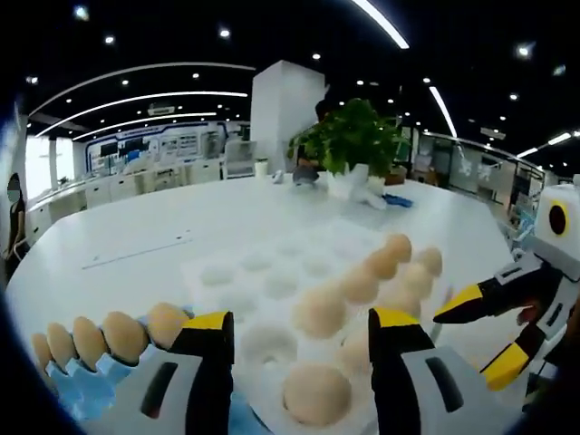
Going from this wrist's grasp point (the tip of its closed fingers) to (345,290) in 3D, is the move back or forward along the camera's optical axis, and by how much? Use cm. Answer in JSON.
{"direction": "forward", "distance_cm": 4.7}

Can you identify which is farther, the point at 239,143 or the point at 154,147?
the point at 154,147

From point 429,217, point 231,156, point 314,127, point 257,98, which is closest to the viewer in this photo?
point 429,217

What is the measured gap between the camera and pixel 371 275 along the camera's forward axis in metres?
0.18

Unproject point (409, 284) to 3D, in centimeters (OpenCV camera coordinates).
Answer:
(12.0, 6.6, 17.2)

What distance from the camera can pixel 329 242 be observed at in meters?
0.28

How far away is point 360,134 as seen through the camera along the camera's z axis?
0.46 meters

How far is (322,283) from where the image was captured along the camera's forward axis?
19.6 centimetres

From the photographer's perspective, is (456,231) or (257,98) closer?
(456,231)

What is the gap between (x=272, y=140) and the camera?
310.1 cm

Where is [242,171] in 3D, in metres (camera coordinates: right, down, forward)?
(-0.779, -0.723, 2.624)

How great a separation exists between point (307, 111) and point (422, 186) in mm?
2735

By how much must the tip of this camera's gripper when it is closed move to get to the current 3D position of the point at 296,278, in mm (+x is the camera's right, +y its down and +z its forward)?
(3, 11, 77)

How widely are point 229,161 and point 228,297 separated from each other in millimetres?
2665

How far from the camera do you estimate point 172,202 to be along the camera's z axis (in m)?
0.57

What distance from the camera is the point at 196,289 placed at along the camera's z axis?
0.554 ft

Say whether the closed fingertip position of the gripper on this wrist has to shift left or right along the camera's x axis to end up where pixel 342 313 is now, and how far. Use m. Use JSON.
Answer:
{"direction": "right", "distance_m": 0.041}

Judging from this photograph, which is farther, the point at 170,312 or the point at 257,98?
the point at 257,98

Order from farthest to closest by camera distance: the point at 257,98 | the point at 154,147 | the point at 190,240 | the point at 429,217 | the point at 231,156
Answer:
the point at 154,147 → the point at 257,98 → the point at 231,156 → the point at 429,217 → the point at 190,240

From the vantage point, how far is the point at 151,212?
1.528ft

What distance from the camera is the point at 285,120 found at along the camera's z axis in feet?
9.73

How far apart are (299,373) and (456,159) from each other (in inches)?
260.52

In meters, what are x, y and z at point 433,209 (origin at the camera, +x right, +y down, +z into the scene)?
(0.534, -0.048, 0.613)

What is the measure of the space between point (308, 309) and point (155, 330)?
127 mm

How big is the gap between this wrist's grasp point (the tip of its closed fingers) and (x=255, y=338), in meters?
0.05

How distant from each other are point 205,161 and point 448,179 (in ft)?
20.82

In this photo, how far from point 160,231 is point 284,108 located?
125.48 inches
